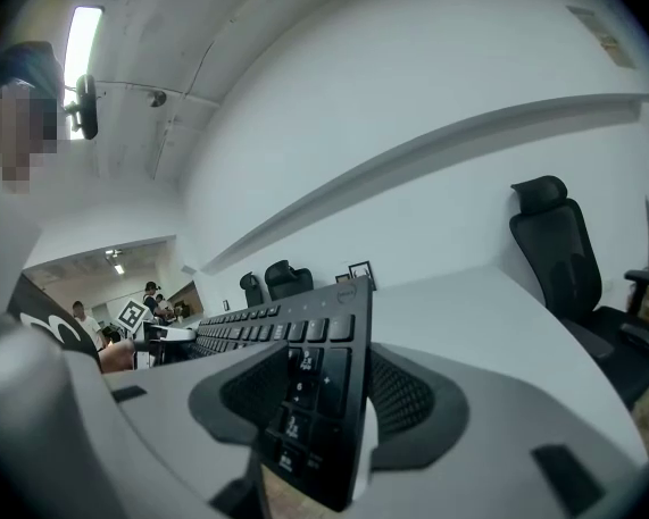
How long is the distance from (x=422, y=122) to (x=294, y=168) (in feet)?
2.378

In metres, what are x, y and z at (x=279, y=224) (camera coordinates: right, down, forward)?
(-0.352, -0.272, 1.293)

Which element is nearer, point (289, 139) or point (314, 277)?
point (289, 139)

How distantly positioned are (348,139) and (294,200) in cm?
46.5

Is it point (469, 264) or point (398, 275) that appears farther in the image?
point (398, 275)

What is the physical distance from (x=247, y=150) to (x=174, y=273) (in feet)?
12.165

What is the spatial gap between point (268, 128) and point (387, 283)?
1305 mm

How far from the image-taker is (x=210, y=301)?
2.332 meters

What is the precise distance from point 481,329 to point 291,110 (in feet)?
4.617

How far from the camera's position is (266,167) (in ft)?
3.576

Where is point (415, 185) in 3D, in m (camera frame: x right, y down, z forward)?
(0.453, -0.376, 0.760)

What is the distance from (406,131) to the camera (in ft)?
2.025

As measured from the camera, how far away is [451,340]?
34.6 cm

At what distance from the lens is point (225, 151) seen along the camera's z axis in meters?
1.313

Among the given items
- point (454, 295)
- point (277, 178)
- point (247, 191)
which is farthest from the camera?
point (247, 191)

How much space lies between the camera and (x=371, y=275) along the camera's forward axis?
1.007 meters

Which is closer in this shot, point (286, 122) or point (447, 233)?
point (447, 233)

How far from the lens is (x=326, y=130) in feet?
2.671

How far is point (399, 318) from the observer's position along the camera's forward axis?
0.571 meters

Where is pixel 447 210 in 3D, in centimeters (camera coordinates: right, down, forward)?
(59.4, -24.3, 70.6)

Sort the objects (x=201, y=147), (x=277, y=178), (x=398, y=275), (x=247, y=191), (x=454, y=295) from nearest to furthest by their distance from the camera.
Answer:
(x=454, y=295) < (x=398, y=275) < (x=277, y=178) < (x=247, y=191) < (x=201, y=147)

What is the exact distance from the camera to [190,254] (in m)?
2.136

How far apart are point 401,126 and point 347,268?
83.2 cm
